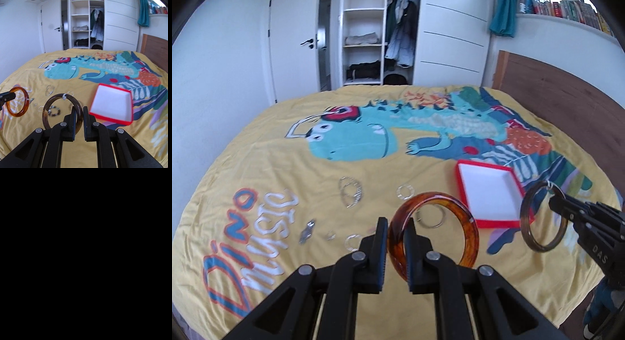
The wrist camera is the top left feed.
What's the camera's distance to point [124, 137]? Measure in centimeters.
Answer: The camera is 5.0cm from point [124, 137].
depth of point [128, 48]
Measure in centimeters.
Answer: The depth is 133.7cm.
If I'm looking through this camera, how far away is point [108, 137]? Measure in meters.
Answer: 0.052m from the camera.
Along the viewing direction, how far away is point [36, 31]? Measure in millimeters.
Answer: Looks like 1659mm.
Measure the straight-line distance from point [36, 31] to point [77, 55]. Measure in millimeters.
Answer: approx 1935mm
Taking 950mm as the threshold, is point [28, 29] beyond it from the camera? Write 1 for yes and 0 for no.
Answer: 1
